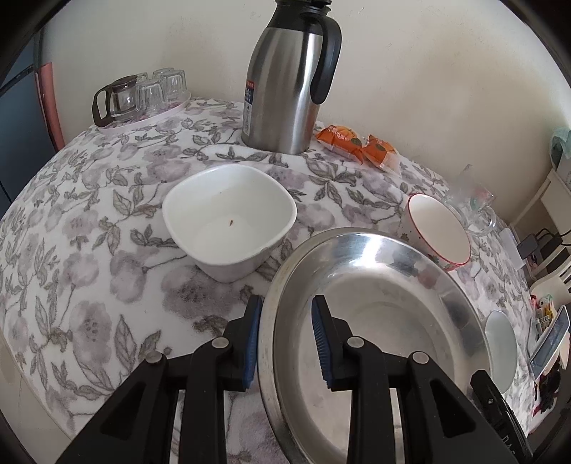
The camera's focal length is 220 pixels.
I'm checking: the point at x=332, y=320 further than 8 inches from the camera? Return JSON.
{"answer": false}
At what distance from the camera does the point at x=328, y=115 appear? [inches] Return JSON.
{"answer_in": 18.4}
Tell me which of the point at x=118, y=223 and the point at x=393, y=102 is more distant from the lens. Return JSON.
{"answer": "point at x=393, y=102"}
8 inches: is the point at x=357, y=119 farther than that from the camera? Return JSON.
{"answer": true}
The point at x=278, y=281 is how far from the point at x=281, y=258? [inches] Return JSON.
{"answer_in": 4.5}
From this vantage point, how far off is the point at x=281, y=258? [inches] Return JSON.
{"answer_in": 9.1}
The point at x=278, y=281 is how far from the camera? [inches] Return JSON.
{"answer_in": 4.6}
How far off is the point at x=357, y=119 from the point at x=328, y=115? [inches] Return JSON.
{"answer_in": 2.9}
